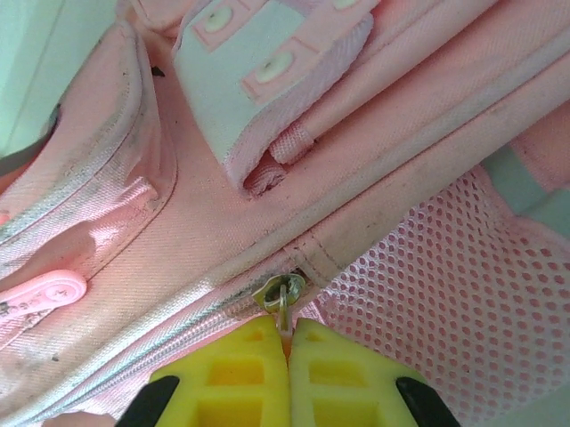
1. Is the gap between the camera and the spot at pixel (x=158, y=340) smaller than 7.9 inches? True or false?
true
2. If I'm looking through this camera, how far away is the spot at pixel (x=121, y=355)? Tell me briefly.
In this image, the depth of the spot at pixel (x=121, y=355) is roughly 4.0 inches.
3. Tell me how far it is between the spot at pixel (x=285, y=143) and the spot at pixel (x=93, y=339). Tell me briefly.
Between the spot at pixel (x=285, y=143) and the spot at pixel (x=93, y=339), the distance is 3.1 inches.
4. I'd like the distance from the camera to the spot at pixel (x=406, y=126). Tell me briefly.
Looking through the camera, the spot at pixel (x=406, y=126) is about 3.4 inches away.
5. Estimate how far from the lens the spot at pixel (x=93, y=339) is. Tell me briefly.
Looking through the camera, the spot at pixel (x=93, y=339) is about 4.0 inches away.
